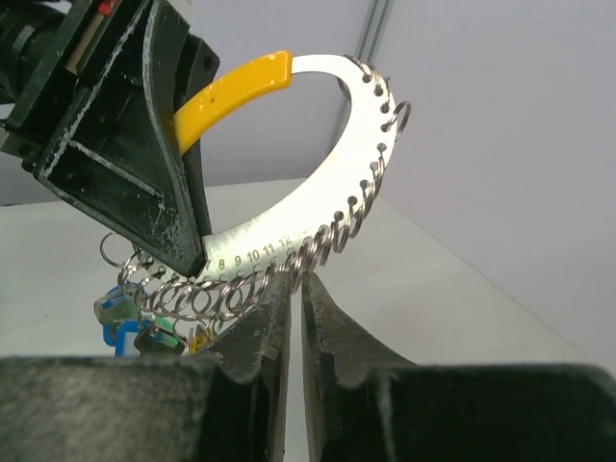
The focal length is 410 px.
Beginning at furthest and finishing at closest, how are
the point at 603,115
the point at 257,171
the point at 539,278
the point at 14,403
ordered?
the point at 257,171, the point at 539,278, the point at 603,115, the point at 14,403

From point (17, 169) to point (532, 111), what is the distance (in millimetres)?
787

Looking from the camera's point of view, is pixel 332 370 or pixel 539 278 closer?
pixel 332 370

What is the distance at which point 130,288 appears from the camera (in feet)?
0.599

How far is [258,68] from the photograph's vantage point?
0.185m

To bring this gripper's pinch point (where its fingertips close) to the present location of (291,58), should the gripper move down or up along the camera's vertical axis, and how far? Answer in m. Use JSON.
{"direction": "up", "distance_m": 0.094}

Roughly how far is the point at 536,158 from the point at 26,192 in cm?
79.5

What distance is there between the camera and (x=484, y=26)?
66.6 centimetres

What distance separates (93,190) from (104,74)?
0.051 metres

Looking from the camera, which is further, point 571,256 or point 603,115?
point 571,256

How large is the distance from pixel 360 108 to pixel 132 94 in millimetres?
105

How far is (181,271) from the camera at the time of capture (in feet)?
0.565

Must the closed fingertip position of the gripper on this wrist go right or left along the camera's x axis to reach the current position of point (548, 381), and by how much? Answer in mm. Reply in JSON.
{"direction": "right", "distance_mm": 24}

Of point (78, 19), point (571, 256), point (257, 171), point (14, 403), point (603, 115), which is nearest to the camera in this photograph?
point (14, 403)

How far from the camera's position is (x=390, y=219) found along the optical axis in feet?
2.687

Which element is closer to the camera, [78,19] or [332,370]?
[332,370]

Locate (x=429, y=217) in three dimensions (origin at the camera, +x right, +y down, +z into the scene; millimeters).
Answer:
(234, -27, 803)

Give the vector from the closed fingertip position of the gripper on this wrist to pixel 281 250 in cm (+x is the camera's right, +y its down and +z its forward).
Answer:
(-0.6, -1.0, 1.3)

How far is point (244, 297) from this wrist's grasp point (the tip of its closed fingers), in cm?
3.2

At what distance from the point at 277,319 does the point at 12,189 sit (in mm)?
699

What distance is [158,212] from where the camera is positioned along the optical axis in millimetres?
177

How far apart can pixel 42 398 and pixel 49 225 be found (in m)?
0.626

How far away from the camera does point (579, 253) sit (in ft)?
1.989

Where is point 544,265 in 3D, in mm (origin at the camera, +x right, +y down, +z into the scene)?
(368, 53, 648)

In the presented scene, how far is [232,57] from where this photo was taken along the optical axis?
0.700 meters

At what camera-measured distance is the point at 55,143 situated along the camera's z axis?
7.04 inches

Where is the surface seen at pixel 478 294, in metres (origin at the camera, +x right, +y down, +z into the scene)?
(0.280, 0.103, 0.681)
